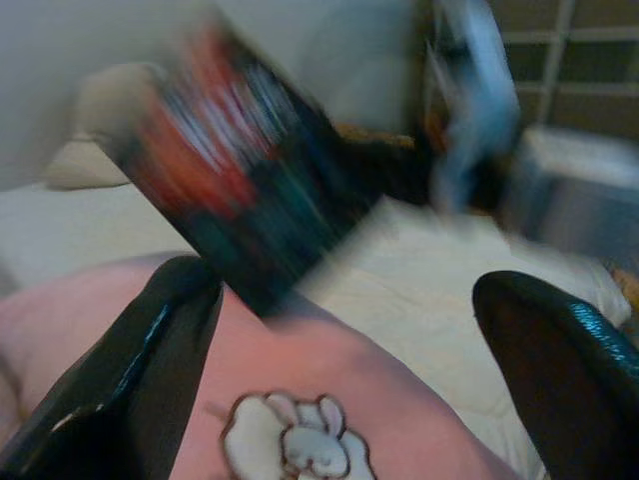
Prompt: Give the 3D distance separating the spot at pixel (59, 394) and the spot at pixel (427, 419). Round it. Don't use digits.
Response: Twenty-three centimetres.

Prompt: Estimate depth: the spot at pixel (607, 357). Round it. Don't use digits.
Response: Six centimetres.

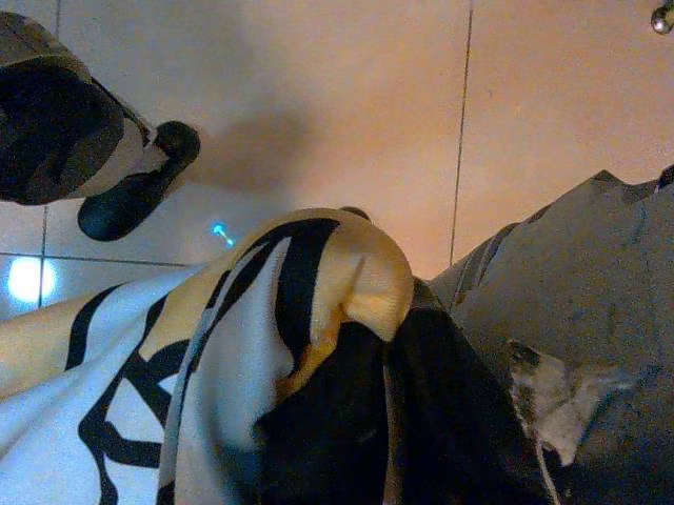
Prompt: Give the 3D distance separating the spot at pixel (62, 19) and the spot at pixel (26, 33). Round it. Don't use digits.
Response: Thirty-eight centimetres.

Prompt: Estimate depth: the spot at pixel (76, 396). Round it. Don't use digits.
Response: Ten centimetres.

